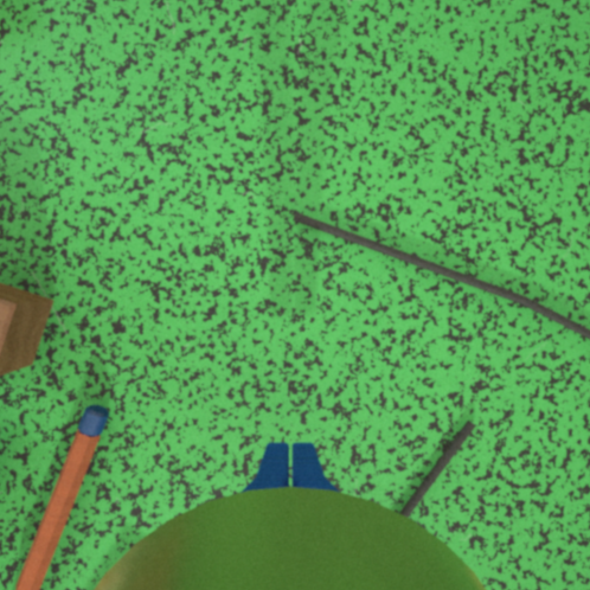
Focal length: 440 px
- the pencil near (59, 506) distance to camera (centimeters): 17.6
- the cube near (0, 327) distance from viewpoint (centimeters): 15.4
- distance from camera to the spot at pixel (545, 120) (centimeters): 18.5
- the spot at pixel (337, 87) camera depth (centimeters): 18.2
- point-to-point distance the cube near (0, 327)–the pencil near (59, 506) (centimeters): 7.7
